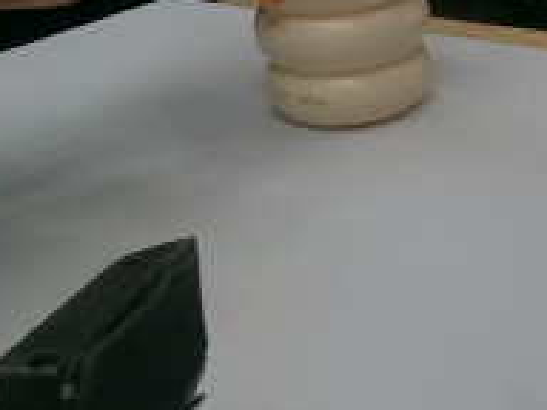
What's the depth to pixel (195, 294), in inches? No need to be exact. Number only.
4
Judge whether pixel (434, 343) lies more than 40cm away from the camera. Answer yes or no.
no
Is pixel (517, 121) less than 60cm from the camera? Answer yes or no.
yes
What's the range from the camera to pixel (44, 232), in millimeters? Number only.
323
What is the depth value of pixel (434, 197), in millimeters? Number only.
283
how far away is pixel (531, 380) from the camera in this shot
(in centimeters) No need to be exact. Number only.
18
